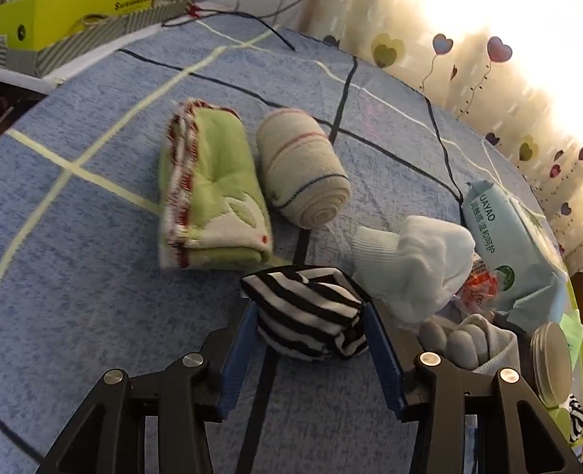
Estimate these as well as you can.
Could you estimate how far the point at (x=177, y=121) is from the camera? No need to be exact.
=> Approximately 0.15m.
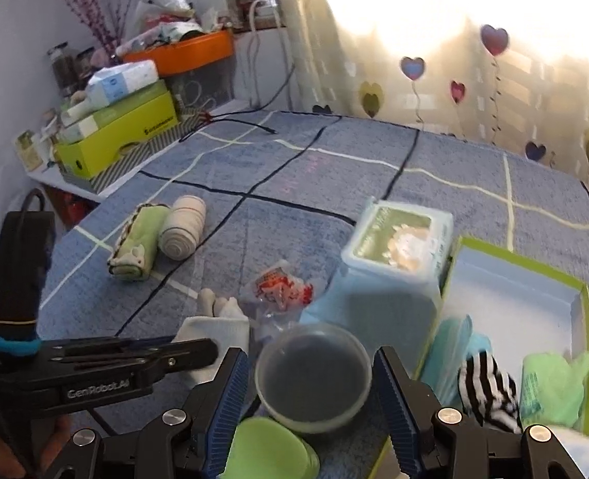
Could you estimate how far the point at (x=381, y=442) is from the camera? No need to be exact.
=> Approximately 0.18m.
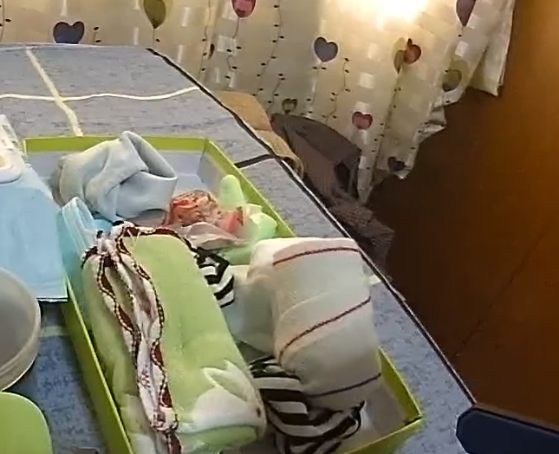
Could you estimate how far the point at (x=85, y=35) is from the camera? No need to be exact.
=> Approximately 0.70m.
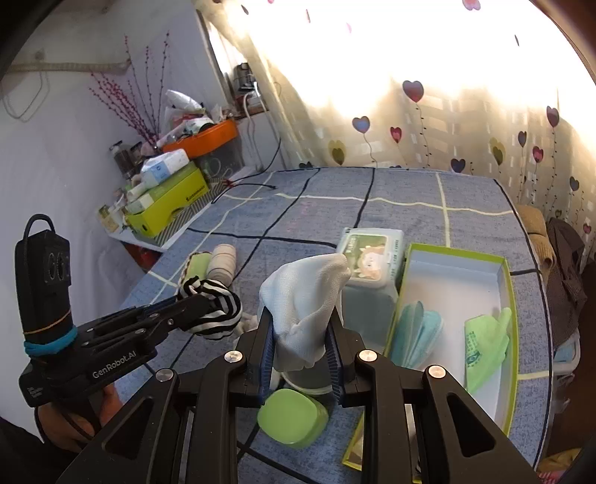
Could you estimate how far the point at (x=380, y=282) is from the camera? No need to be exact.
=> Approximately 0.22m.
